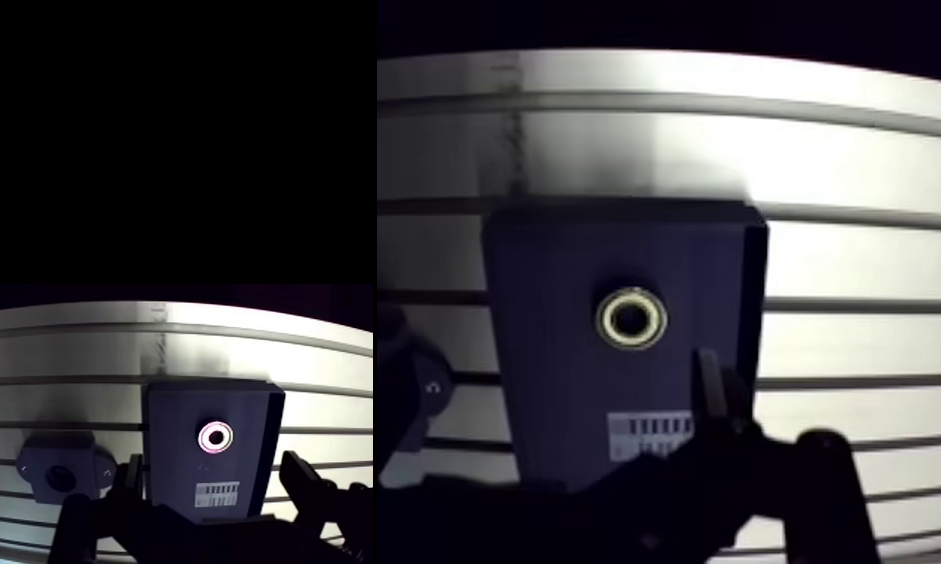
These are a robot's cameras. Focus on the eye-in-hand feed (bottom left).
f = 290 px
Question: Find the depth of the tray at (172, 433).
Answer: About 28.6 cm.

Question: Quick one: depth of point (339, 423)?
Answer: It's about 30.9 cm away.

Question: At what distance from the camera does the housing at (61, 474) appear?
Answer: The housing at (61, 474) sits about 28.0 cm away.

